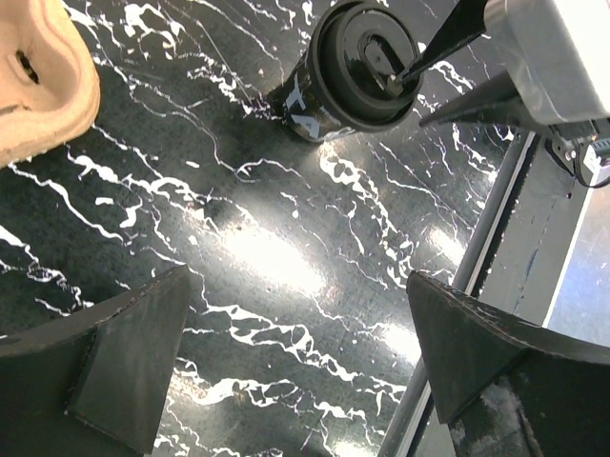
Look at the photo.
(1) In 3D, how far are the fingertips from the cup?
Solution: 14.4 cm
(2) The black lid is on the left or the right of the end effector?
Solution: right
